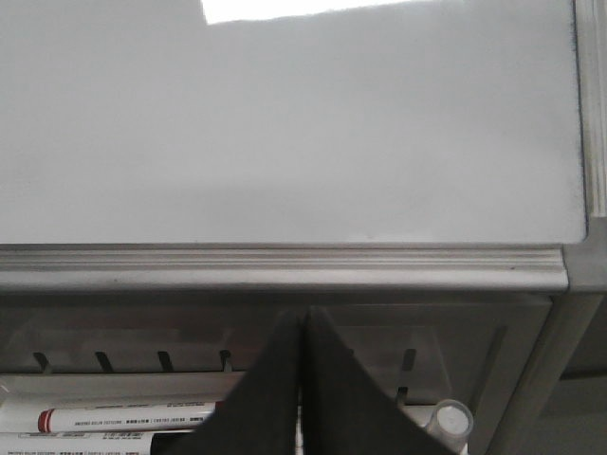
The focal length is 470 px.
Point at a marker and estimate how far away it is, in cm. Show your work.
Position in the image: (177, 414)
Edges: (129, 404), (129, 430)
Size in pixels = 430 - 404 = 26 px
Real size ≈ 1.7 cm
Depth = focal length · real size / size in pixels = 470 · 1.7 / 26 = 30.7 cm
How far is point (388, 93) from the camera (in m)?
0.207
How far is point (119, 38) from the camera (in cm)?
20.4
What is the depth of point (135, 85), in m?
0.204
